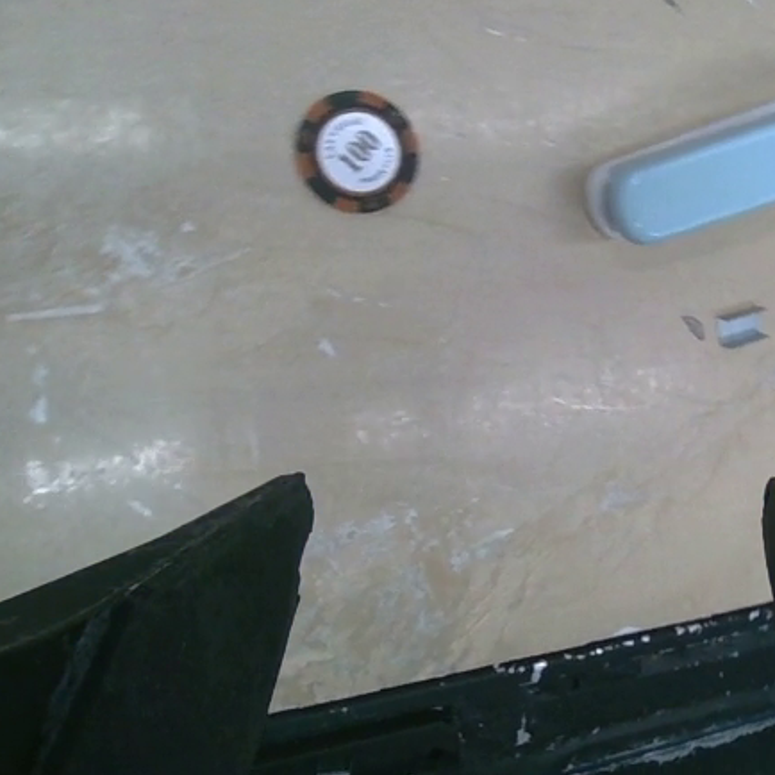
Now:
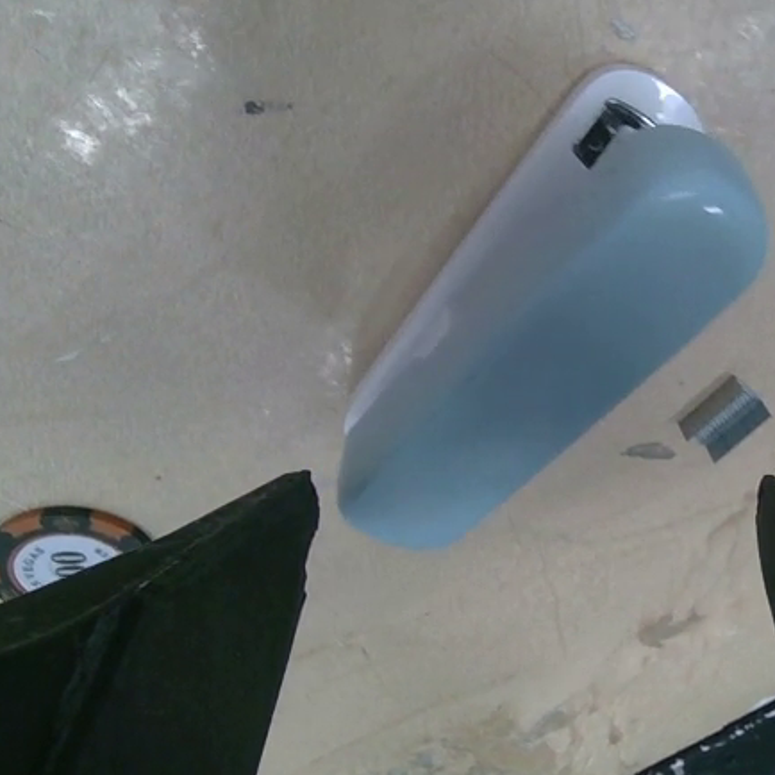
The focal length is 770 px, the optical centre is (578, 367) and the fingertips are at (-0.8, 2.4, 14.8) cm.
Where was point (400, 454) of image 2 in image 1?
[676, 162]
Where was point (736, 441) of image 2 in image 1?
[737, 350]
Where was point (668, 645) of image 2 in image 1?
[608, 514]
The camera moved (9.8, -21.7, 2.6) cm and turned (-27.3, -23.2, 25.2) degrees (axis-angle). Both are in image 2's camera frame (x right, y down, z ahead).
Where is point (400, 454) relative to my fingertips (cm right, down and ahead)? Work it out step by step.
Match in image 1: (676, 162)
Lens distortion: small
With the camera's turn undone = (676, 162) rotated by (27.3, 23.2, -25.2) degrees = (859, -526)
Disparity in y = -526 - 454 = -980 px
Pixels from centre = -526 - 367 = -893 px
Depth = (focal length * move down - pixels from centre * move ahead) / disparity = (770 * (-21.7) - (-893) * 2.6) / (-980) = (-16709 - (-2321.8)) / (-980) = -14387.2 / (-980) = 14.7 cm
Right of the camera = (x - centre x) * depth / focal length = (400 - 578) * 14.7 / 770 = -3.4 cm
Down from the camera = (y - centre y) * depth / focal length = (454 - 367) * 14.7 / 770 = 1.7 cm
From the fingertips = (right, down, depth) - fingertips = (-3.4, 1.7, 14.7) - (-0.8, 2.4, 14.8) = (-2.6, -0.7, -0.1) cm
Would closing now pinch that exact spot? maybe
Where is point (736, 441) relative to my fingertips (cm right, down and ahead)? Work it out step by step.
Match in image 1: (737, 350)
Lens distortion: small
With the camera's turn undone = (737, 350) rotated by (27.3, 23.2, -25.2) degrees = (1042, -281)
Disparity in y = -281 - 441 = -722 px
Pixels from centre = -281 - 367 = -648 px
Depth = (focal length * move down - pixels from centre * move ahead) / disparity = (770 * (-21.7) - (-648) * 2.6) / (-722) = (-16709 - (-1684.8)) / (-722) = -15024.2 / (-722) = 20.8 cm
Right of the camera = (x - centre x) * depth / focal length = (736 - 578) * 20.8 / 770 = 4.3 cm
Down from the camera = (y - centre y) * depth / focal length = (441 - 367) * 20.8 / 770 = 2.0 cm
From the fingertips = (right, down, depth) - fingertips = (4.3, 2.0, 20.8) - (-0.8, 2.4, 14.8) = (5.1, -0.4, 6.0) cm
Would closing now pinch that exact spot? no
